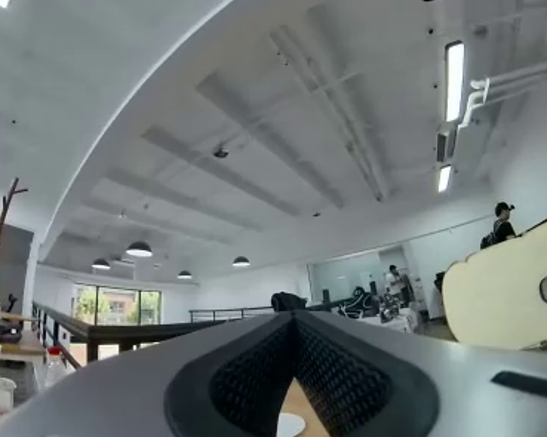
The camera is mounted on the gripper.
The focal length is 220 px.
### Which of the two, the surface at (315, 113) or the surface at (157, 240), is further from the camera?
surface at (157, 240)

### The surface at (392, 193) is how far from the camera? In cm, please. Just the number.
581

### what is distance of the surface at (417, 101) to the camera
In cm, please. Just the number.
275

### For the surface at (274, 95) and the surface at (297, 206), which is farther from the camera?
surface at (297, 206)

### how far away is the surface at (217, 95) from the camera in this shot
In cm, please. Just the number.
270

### Any idea how far the surface at (274, 95) is from the surface at (217, 95)? In cm, please. Just the number.
79

### Give me the direct distance from the surface at (315, 113) to the surface at (417, 101). In cm, please. Just the number.
161

